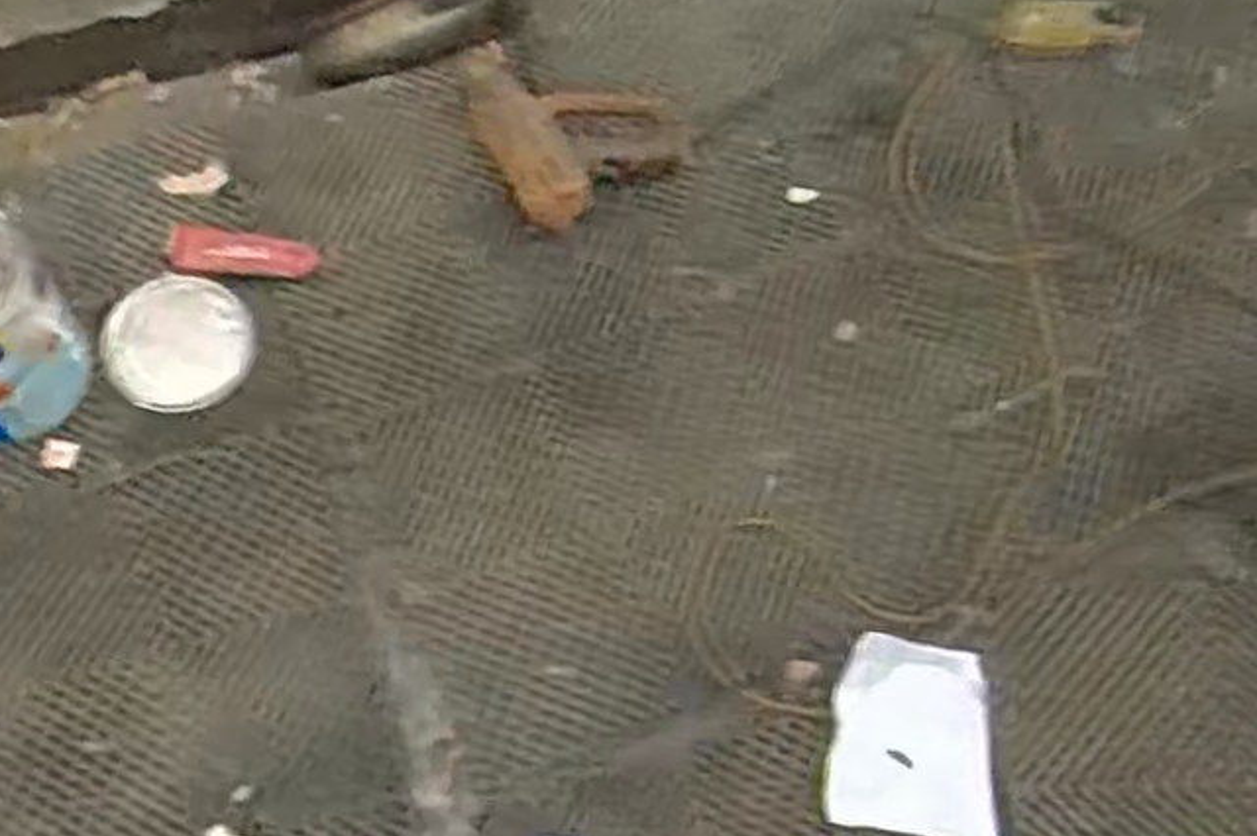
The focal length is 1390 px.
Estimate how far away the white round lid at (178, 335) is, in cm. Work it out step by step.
Endpoints: (98, 343), (258, 343)
Actual span ≈ 17.0 cm
Apparent span = 258 - 98 = 160 px
Distance from the camera = focal length * actual span / apparent span = 1390 * 17.0 / 160 = 147.7 cm
